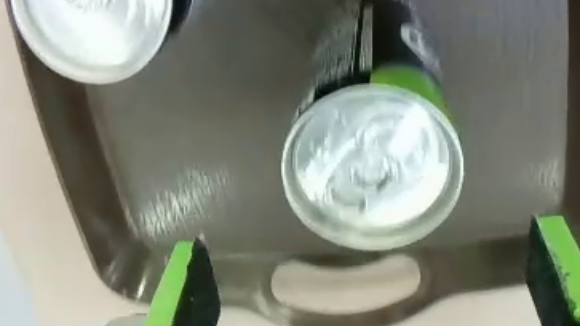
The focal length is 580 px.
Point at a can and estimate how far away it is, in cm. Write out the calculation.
Pixel: (374, 160)
Edge pixels: (304, 100), (460, 150)
Size in pixels = √((460 − 304)² + (150 − 100)²) = 164 px
Physical size ≈ 4.7 cm
Depth = focal length × physical size / size in pixels = 580 × 4.7 / 164 = 16.6 cm
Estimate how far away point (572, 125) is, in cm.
28.5
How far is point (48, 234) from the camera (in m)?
0.332
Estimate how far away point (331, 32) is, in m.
0.254
